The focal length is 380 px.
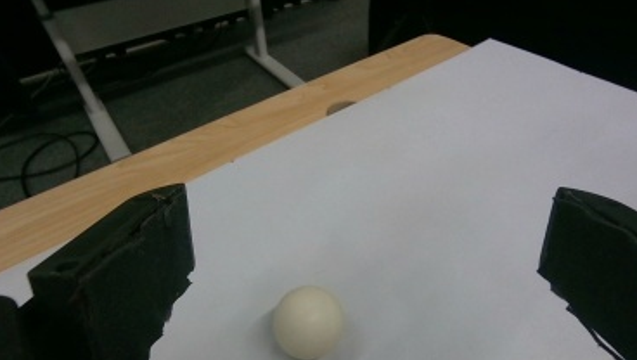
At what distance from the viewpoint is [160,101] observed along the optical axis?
5.254 ft

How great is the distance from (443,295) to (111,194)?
0.975 ft

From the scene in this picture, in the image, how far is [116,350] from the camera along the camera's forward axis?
0.064 meters

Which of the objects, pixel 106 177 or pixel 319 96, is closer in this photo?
pixel 106 177

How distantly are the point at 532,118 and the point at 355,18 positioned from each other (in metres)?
2.003

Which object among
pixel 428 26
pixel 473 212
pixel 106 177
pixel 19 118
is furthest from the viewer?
pixel 19 118

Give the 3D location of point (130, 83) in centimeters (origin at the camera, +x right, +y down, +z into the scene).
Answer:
(-83.2, -42.6, 170.6)

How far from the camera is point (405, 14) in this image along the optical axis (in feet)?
4.618

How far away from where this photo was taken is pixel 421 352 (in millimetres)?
214

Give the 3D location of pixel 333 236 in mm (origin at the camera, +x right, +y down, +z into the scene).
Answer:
(11, 42, 277)

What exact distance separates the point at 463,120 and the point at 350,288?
22.5 centimetres

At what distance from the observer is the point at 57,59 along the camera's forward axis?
1681 millimetres

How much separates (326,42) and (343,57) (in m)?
0.192

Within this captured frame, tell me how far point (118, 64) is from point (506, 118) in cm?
191.3

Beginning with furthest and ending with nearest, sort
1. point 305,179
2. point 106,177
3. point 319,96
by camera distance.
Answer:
point 319,96
point 106,177
point 305,179

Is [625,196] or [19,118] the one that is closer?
[625,196]

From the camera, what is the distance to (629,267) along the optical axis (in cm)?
6.0

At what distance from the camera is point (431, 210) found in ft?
0.962

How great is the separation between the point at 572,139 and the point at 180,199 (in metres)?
0.385

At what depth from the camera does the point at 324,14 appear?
2228 millimetres

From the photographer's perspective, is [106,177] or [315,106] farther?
[315,106]

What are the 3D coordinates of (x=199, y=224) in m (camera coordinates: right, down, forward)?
(-0.090, 0.034, 0.290)

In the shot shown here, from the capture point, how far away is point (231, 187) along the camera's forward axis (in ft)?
1.044
